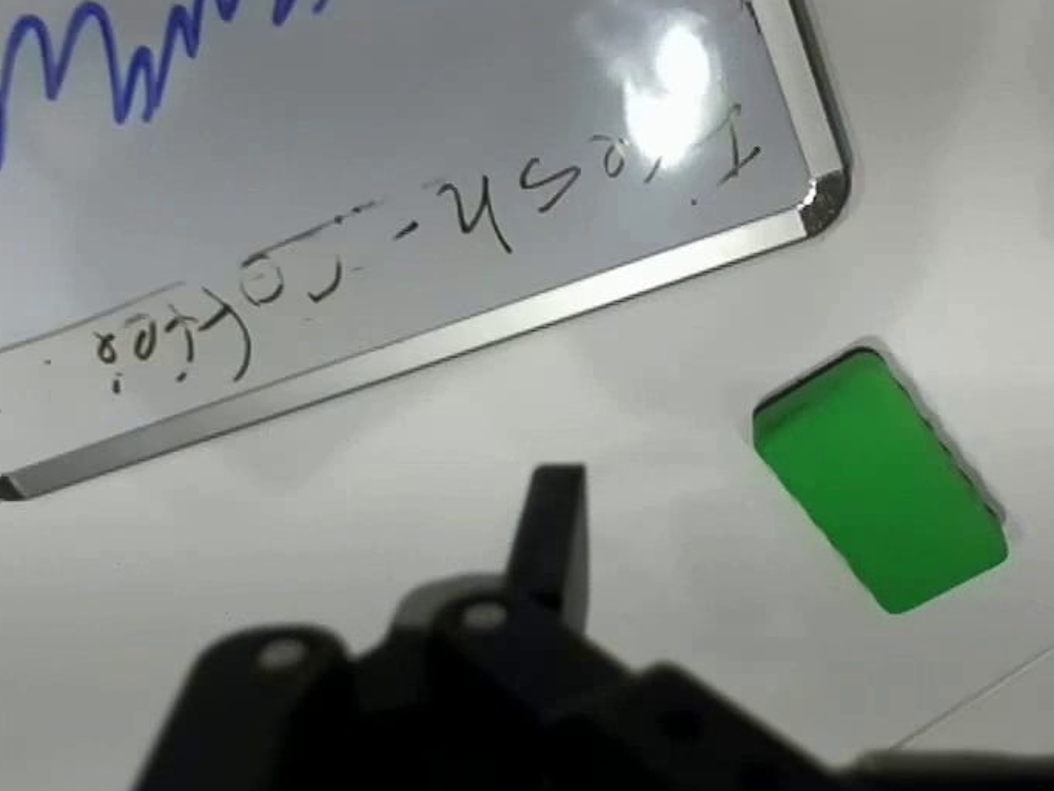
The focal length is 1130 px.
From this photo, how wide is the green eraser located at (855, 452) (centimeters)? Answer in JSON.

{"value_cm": 5.7}

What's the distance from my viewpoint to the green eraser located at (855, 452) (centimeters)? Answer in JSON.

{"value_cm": 41.9}

